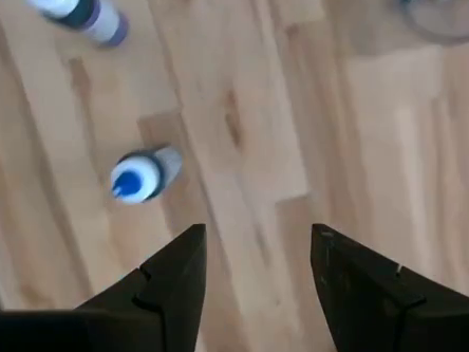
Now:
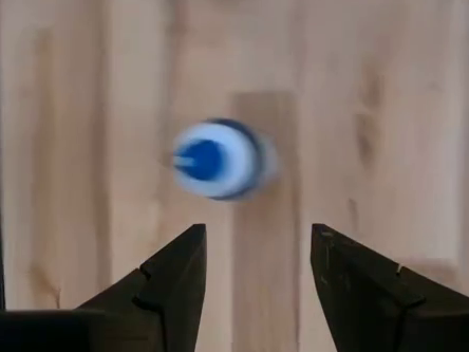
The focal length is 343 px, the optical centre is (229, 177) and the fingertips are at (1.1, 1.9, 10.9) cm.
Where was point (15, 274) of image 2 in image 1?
[8, 294]
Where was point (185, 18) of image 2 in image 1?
[85, 73]
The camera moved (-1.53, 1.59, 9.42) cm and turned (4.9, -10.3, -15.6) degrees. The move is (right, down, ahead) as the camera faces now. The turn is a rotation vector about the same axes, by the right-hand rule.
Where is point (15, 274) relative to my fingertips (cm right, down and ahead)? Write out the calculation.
Same point in image 1: (8, 294)
Lens distortion: small
Without the rotation = (8, 294) rotated by (-4.9, 10.3, 15.6) degrees = (58, 262)
Shift in x = 58 − 15 = 43 px
Pixels from centre = 58 − 229 = -171 px
Depth = (focal length × move right − pixels from centre × move ahead) ÷ shift = (343 × (-1.53) − (-171) × 9.42) ÷ 43 = (-524.79 − (-1610.82)) ÷ 43 = 1086.03 ÷ 43 = 25.3 cm
Right of the camera ≈ -16.0 cm
Down from the camera ≈ 7.2 cm
Offset = (right, down, depth) − fingertips = (-16.0, 7.2, 25.3) − (1.1, 1.9, 10.9) = (-17.1, 5.3, 14.4) cm
Between the fingers? no
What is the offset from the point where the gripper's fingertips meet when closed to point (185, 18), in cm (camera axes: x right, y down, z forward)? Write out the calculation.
Same point in image 1: (85, 73)
Lens distortion: small
Without the rotation = (85, 73) rotated by (-4.9, 10.3, 15.6) degrees = (181, 84)
Shift in y = 84 − 18 = 66 px
Pixels from centre = 84 − 177 = -93 px
Depth = (focal length × move down − pixels from centre × move ahead) ÷ shift = (343 × 1.59 − (-93) × 9.42) ÷ 66 = (545.37 − (-876.06)) ÷ 66 = 1421.43 ÷ 66 = 21.5 cm
Right of the camera = (x − centre x) × depth ÷ focal length = (185 − 229) × 21.5 ÷ 343 = -2.8 cm
Down from the camera = (y − centre y) × depth ÷ focal length = (18 − 177) × 21.5 ÷ 343 = -10.0 cm
Offset = (right, down, depth) − fingertips = (-2.8, -10.0, 21.5) − (1.1, 1.9, 10.9) = (-3.9, -11.9, 10.6) cm
Between the fingers? no
